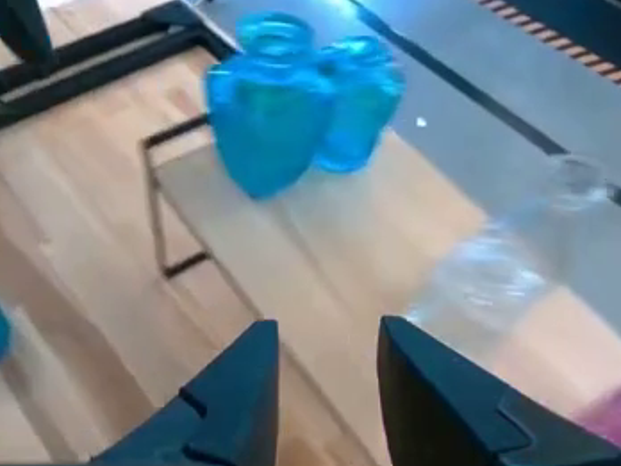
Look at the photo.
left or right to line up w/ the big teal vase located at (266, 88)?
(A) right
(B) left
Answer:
B
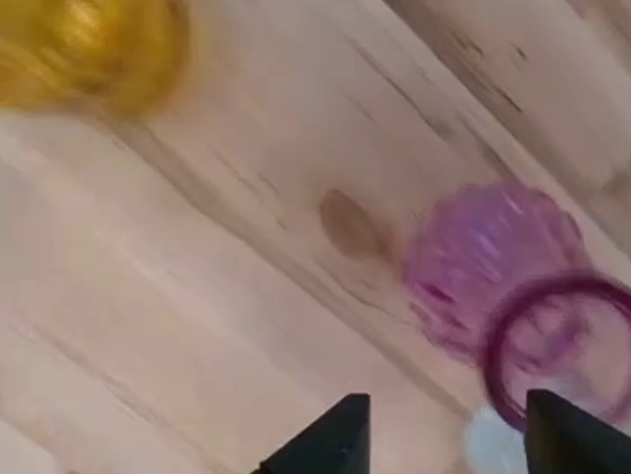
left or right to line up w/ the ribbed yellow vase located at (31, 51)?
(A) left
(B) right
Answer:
A
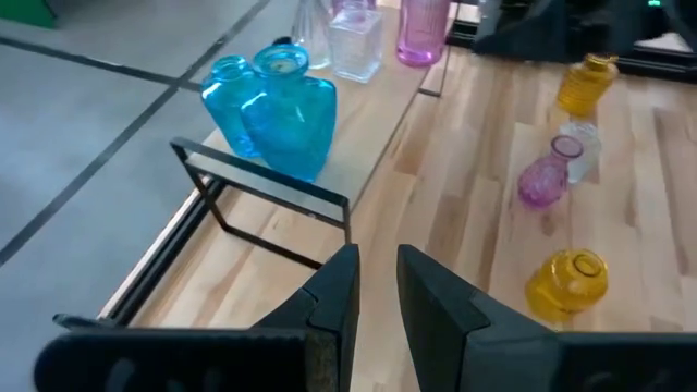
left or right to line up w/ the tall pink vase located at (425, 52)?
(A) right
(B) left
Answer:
A
